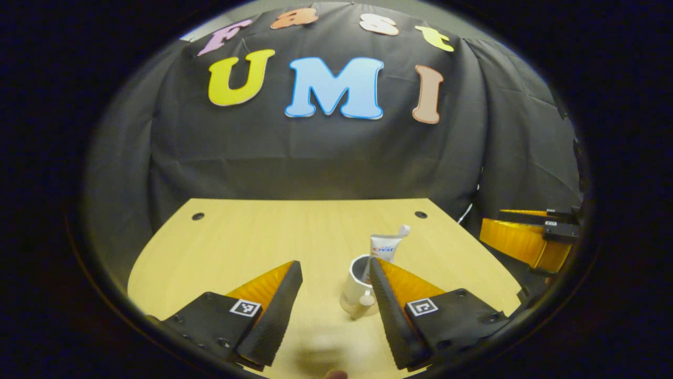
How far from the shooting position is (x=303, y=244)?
18.76 inches

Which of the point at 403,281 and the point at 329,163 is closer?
the point at 403,281

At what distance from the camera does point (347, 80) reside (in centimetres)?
52.3

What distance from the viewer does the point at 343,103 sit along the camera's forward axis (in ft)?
1.88

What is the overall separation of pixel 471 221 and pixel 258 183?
44.81 inches

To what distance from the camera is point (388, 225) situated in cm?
60.4

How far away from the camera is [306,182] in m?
0.71

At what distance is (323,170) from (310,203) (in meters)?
0.17

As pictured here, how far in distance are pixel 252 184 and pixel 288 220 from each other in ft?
0.90

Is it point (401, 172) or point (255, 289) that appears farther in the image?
point (401, 172)

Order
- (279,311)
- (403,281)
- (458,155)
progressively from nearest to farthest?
(279,311)
(403,281)
(458,155)

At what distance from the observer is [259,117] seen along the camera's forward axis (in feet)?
1.86

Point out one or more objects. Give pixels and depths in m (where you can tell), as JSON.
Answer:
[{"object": "white cup", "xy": [357, 287]}, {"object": "black cloth wall", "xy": [316, 158], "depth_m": 0.670}, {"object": "white toothpaste tube", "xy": [386, 247], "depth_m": 0.217}, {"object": "pale wood-grain tabletop", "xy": [236, 237], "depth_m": 0.454}]

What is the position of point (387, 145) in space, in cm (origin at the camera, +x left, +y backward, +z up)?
(-21.8, -67.4, 24.7)

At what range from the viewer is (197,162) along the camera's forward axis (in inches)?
23.64

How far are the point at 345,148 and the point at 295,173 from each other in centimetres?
24.0

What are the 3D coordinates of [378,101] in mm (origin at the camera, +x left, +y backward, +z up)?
(-174, -579, 437)

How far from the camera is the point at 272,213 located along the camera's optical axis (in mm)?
617
